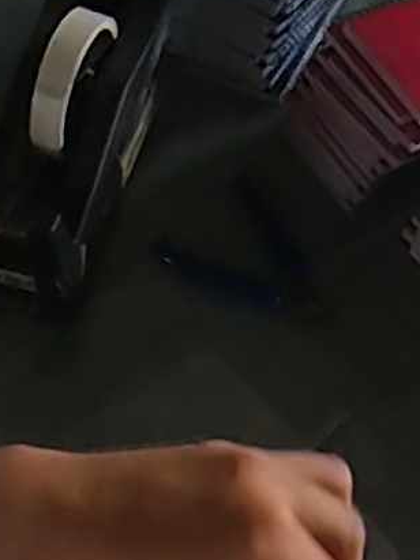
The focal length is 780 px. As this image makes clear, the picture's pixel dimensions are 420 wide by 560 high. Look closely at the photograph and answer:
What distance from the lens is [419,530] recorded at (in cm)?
43.9

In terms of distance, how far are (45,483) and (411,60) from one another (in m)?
0.368

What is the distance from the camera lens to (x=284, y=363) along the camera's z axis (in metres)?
0.480

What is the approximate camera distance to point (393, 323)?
0.508 meters

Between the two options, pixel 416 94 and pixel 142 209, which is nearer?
pixel 416 94

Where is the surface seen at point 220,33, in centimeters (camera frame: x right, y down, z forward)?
(0.4, -17.1, 59.6)

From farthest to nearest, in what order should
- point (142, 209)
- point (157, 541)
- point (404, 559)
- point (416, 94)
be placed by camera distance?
point (142, 209)
point (416, 94)
point (404, 559)
point (157, 541)

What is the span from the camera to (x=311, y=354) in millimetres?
485

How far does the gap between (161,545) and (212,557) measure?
0.049 feet

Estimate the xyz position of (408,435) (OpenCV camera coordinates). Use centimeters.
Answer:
(11.7, 9.4, 47.1)

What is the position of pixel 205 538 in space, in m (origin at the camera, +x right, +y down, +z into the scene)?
(-0.001, 0.075, 0.218)

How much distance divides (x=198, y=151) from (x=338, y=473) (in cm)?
36.1

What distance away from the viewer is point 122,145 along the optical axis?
0.494 meters

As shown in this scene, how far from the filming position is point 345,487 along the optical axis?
0.873 ft

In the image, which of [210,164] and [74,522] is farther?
[210,164]

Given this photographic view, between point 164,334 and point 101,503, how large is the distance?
33.1cm

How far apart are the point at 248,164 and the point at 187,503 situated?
39.5 centimetres

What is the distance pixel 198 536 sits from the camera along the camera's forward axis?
0.715 ft

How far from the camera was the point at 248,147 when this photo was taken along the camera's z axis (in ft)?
1.926

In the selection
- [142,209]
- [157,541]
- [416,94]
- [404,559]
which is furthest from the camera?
[142,209]

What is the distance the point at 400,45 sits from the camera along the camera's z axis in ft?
1.660

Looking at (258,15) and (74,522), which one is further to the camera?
(258,15)

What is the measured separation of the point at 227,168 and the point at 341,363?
17.8cm
